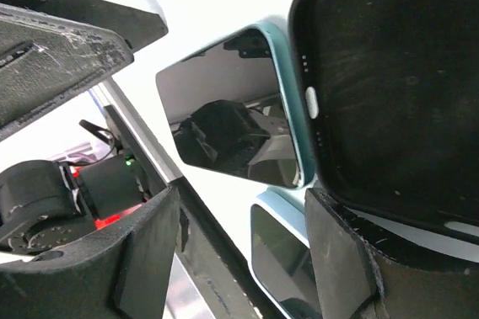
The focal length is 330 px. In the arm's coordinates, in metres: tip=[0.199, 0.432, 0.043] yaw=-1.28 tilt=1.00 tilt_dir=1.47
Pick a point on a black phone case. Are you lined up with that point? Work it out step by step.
Black phone case: pixel (444, 161)
Where the gripper would land if lowered vertically: (271, 179)
Gap right in the picture: about 0.066 m
Gap up in the picture: about 0.044 m
Picture right, in the arm's axes = (cos(yaw), sin(yaw)) = (cos(-1.28), sin(-1.28)) = (0.287, -0.958)
Picture up, in the arm's axes = (-sin(yaw), cos(yaw)) = (0.958, 0.287)
Move = gap right * picture right + gap up * picture up = 0.066 * (0.287, -0.958) + 0.044 * (0.958, 0.287) = (0.061, -0.051) m
New position = tip + move = (0.199, 0.432) + (0.061, -0.051) = (0.260, 0.381) m
Length of the move = sqrt(0.061^2 + (-0.051)^2) = 0.080 m
Lined up (within 0.02 m)? 0.080 >= 0.02, so no
